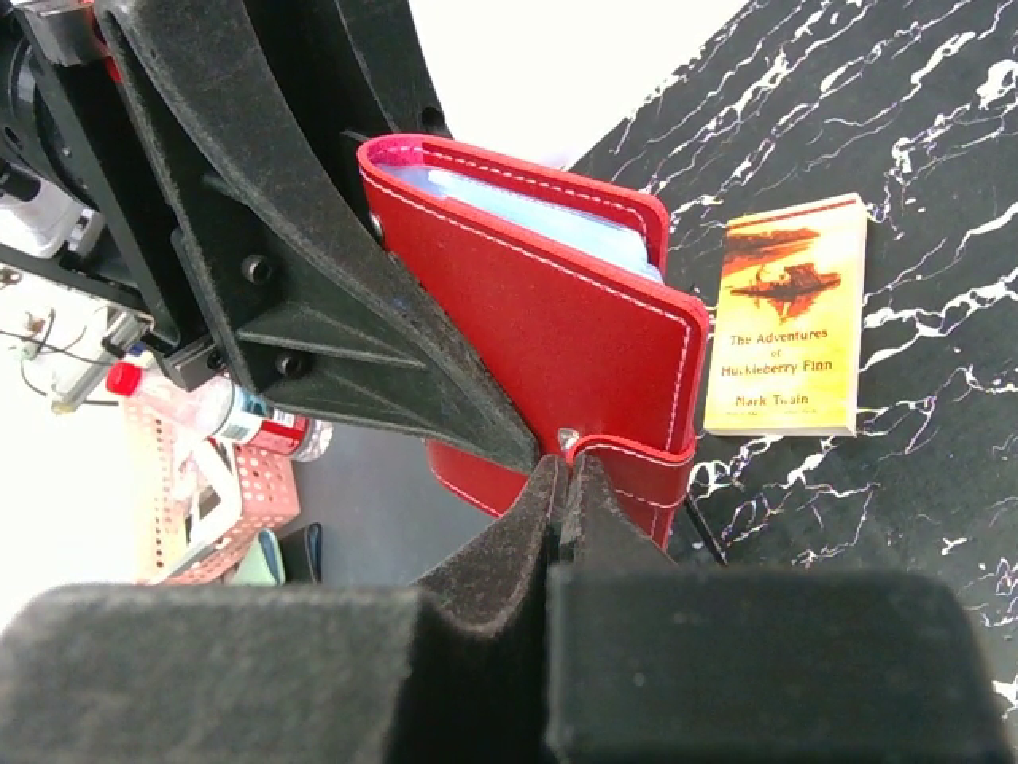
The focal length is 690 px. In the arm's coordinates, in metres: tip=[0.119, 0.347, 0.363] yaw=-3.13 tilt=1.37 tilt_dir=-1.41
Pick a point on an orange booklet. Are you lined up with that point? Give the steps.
Orange booklet: pixel (789, 301)
Going straight down, the gripper lands at: (921, 625)
Offset right in the image ≈ -0.042 m
Offset up in the image ≈ 0.227 m
Image right, in the arm's axes = (cos(yaw), sin(yaw)) = (cos(-3.13), sin(-3.13)) = (-1.000, -0.012)
Image up, in the arm's axes = (-sin(yaw), cos(yaw)) = (0.012, -1.000)
Move = offset right × image right + offset up × image up = -0.042 × (-1.000, -0.012) + 0.227 × (0.012, -1.000) = (0.045, -0.226) m
Goal = tip + move = (0.119, 0.347) + (0.045, -0.226) = (0.164, 0.121) m
Length of the move = √(0.045² + (-0.226)²) = 0.230 m
Lined up (within 0.02 m)? 0.230 ≥ 0.02, so no
